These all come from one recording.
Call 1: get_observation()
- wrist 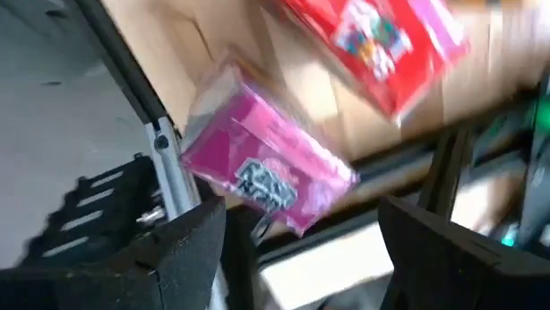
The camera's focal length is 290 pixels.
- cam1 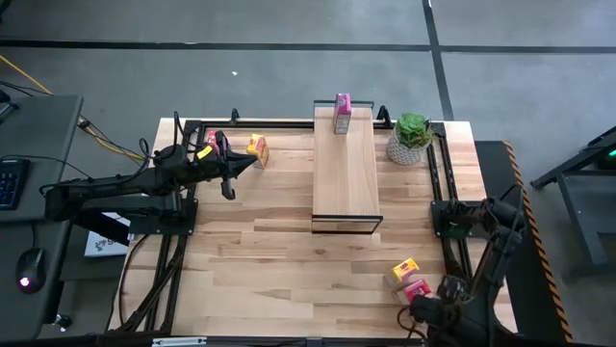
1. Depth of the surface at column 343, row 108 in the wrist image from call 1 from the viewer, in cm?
24.5
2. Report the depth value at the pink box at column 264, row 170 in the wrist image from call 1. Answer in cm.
11.6
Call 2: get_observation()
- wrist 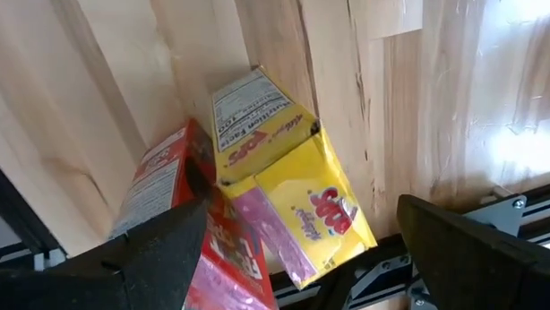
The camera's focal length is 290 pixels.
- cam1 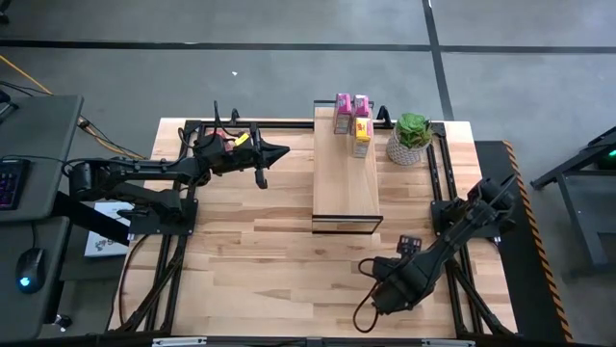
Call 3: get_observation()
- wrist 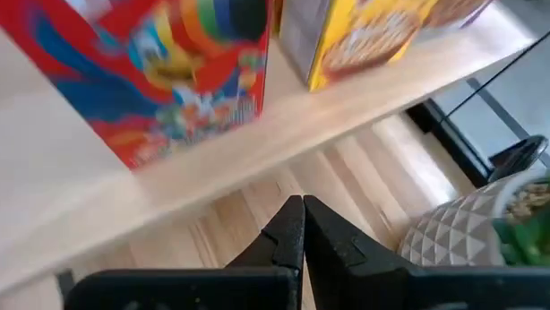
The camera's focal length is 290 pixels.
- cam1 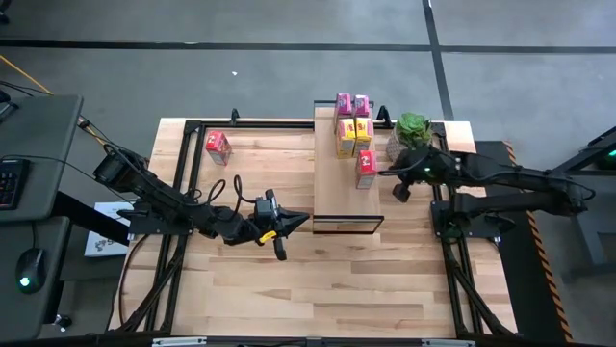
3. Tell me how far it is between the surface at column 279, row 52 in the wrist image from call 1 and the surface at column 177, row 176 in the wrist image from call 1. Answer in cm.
11.9
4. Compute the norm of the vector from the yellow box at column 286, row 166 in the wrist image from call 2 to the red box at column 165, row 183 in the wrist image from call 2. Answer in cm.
7.1
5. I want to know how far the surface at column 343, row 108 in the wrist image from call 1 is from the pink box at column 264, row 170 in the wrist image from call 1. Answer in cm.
15.0
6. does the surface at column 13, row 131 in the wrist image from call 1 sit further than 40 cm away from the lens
Yes.
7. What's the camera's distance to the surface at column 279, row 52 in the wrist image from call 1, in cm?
21.6
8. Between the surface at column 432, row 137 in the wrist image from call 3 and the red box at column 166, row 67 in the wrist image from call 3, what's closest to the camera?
red box at column 166, row 67 in the wrist image from call 3
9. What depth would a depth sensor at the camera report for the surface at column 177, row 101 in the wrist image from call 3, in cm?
11.5
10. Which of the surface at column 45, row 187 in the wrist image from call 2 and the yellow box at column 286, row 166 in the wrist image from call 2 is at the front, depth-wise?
yellow box at column 286, row 166 in the wrist image from call 2
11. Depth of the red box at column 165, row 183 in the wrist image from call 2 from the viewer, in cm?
13.9
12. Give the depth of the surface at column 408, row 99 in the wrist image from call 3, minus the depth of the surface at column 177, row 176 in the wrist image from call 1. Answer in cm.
-3.2
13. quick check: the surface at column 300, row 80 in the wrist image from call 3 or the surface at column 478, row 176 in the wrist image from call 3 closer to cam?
surface at column 300, row 80 in the wrist image from call 3
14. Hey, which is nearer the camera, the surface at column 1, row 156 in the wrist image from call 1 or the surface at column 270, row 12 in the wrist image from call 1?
surface at column 270, row 12 in the wrist image from call 1
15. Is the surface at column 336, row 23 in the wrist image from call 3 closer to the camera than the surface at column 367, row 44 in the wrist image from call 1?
No.
